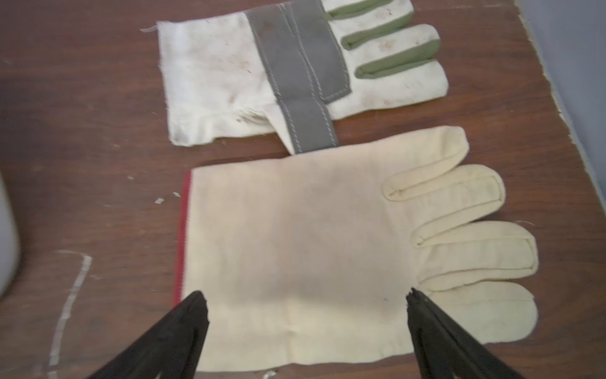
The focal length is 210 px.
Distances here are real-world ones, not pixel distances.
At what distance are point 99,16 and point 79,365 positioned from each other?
29.7cm

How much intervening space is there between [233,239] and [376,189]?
110mm

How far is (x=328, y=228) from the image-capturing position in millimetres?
154

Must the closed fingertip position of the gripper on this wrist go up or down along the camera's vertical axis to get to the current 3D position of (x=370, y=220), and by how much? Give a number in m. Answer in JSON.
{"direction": "up", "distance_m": 0.026}

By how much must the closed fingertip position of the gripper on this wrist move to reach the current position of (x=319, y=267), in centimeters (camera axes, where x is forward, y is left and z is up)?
(5.0, -1.0, -0.2)

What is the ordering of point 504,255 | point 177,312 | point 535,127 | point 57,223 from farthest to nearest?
point 535,127, point 57,223, point 504,255, point 177,312

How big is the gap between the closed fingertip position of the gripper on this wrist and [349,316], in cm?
5.7

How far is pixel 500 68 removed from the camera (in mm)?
205

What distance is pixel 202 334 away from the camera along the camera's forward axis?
0.095m

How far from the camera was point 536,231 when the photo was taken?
0.167m

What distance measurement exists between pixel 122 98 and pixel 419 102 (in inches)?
10.89

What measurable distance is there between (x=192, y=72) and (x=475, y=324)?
28.7cm

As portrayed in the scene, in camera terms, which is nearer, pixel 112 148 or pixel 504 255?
pixel 504 255

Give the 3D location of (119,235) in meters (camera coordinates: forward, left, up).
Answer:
(0.167, 0.146, -0.038)

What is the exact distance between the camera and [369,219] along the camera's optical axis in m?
0.155

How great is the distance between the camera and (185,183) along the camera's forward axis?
0.530 ft

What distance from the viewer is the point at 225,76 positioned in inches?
7.71

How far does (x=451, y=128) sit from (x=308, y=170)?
0.113 m

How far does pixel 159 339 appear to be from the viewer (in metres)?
0.070

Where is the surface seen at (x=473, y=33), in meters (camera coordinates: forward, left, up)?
(0.216, -0.172, 0.143)

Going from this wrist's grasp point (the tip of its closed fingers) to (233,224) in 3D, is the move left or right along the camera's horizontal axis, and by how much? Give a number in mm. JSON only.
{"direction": "left", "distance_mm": 52}

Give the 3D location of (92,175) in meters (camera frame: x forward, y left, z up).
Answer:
(0.179, 0.180, 0.006)

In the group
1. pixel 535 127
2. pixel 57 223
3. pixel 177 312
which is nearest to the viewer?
pixel 177 312

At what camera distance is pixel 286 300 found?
0.139 m

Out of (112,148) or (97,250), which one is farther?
(112,148)

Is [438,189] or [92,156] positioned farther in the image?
[92,156]

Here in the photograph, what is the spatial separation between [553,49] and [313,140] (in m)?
0.275
